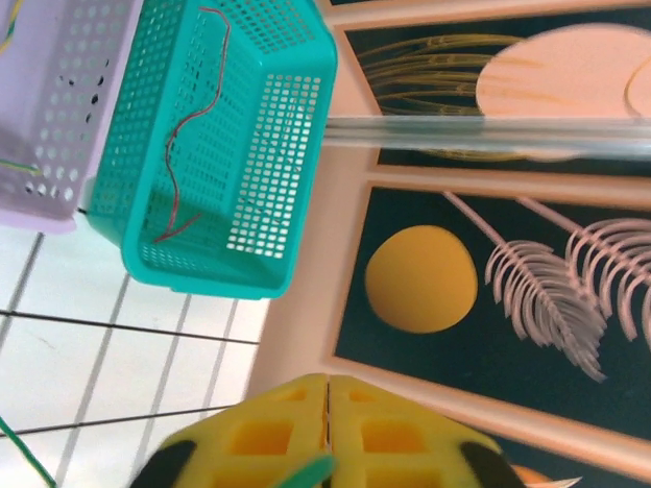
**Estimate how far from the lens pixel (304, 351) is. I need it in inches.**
Close to 28 inches.

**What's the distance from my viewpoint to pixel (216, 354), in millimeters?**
Around 587 millimeters.

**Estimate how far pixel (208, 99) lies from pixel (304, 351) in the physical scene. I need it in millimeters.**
434 millimeters or so.

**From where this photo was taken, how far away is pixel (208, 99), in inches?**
Looks like 20 inches.

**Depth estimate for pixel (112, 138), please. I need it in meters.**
Looks like 0.38 meters.

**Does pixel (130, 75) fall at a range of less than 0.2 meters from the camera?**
nope

